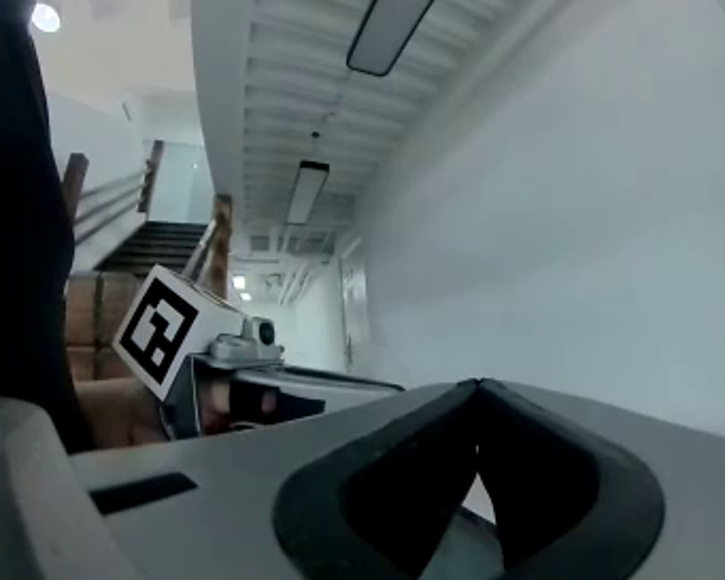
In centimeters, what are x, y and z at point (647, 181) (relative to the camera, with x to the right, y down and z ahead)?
(73.8, -27.2, 59.0)

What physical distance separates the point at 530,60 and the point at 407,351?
1.87m

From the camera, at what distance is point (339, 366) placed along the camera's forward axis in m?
4.22

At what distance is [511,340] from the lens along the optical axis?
3.920ft

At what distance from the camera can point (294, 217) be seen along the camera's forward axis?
312.6 cm

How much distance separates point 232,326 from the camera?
24.8cm

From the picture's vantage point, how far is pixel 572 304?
889mm

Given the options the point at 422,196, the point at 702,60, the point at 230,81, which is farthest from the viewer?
the point at 422,196

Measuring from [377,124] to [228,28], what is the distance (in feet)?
4.00

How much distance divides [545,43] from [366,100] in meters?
1.25

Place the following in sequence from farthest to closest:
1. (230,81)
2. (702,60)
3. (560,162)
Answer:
(230,81) → (560,162) → (702,60)

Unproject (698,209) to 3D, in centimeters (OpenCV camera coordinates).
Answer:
(77.5, -16.4, 46.5)

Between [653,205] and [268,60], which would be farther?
[268,60]

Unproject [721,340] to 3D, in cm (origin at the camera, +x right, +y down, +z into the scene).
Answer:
(78.6, 17.0, 44.2)

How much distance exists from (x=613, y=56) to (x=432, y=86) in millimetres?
1267

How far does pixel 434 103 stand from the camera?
1760mm

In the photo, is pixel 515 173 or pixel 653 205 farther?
pixel 515 173

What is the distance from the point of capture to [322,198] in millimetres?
3516

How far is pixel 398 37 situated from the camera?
3.338 feet

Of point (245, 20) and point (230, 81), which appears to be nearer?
point (245, 20)

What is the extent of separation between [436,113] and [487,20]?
2.114ft

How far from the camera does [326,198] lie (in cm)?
350.8

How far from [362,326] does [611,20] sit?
2.99 meters
